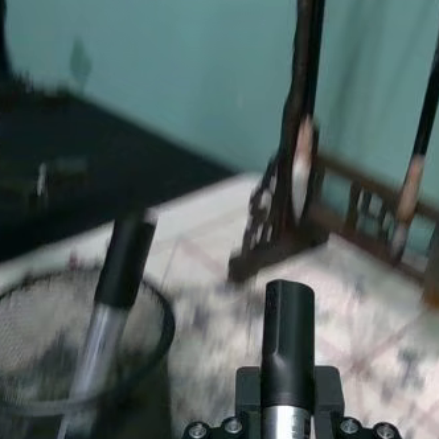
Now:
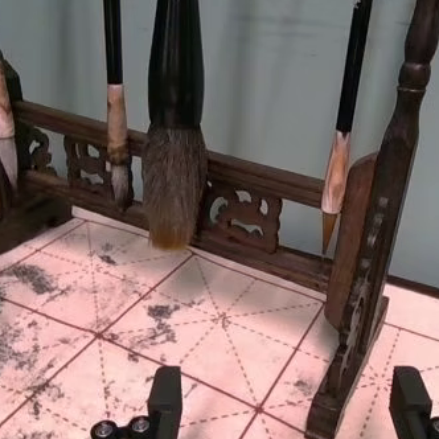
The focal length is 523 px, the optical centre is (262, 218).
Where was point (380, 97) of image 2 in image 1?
out of view
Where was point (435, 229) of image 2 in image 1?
out of view
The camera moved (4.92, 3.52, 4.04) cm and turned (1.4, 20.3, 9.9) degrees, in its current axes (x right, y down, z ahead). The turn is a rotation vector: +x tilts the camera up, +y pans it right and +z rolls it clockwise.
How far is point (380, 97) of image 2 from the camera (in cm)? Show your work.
In image 1: out of view, so can't triangulate
Depth by eye ≈ 33.6 cm
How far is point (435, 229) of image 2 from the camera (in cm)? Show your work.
In image 1: out of view, so can't triangulate
Depth by eye ≈ 35.6 cm
